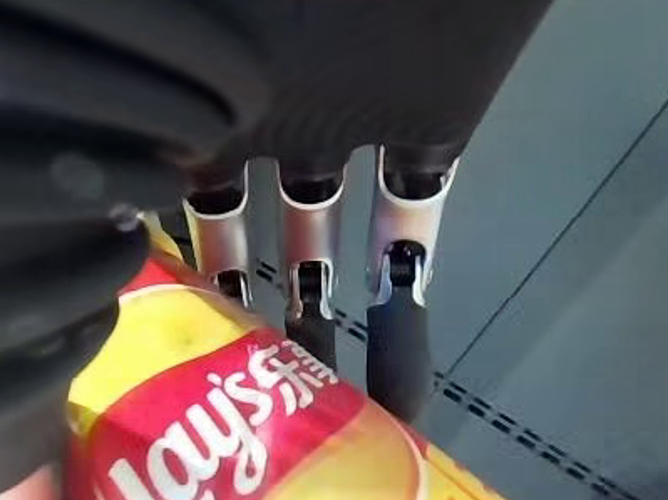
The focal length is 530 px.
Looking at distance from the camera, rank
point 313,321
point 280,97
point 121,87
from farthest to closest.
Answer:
point 313,321, point 280,97, point 121,87

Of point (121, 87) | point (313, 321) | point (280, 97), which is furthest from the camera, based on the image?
point (313, 321)

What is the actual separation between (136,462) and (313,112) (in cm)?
6.1

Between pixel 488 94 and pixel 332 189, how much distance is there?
0.168ft

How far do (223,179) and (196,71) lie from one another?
60 mm

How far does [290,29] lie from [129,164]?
0.03 meters

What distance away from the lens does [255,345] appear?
0.331ft

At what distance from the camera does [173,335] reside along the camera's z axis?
0.10m

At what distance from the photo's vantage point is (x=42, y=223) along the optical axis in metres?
0.06

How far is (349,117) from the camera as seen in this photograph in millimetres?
88

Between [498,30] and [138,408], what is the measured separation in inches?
3.06

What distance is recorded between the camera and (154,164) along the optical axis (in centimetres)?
6.6

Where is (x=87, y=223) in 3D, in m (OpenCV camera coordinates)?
(-0.030, -0.003, 0.062)

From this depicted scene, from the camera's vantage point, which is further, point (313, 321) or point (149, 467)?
point (313, 321)

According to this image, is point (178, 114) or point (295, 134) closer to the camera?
point (178, 114)

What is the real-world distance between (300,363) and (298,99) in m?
0.05

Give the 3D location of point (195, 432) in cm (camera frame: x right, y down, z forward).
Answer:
(-2.2, 3.0, 8.1)

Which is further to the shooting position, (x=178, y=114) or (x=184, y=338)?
(x=184, y=338)

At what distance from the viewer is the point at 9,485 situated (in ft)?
0.21

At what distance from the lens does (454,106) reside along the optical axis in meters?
0.09

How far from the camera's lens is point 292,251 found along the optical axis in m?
0.15

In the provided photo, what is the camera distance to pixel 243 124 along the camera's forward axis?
0.08 metres

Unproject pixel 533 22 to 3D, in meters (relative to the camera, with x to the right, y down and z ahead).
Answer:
(0.026, -0.030, 0.080)
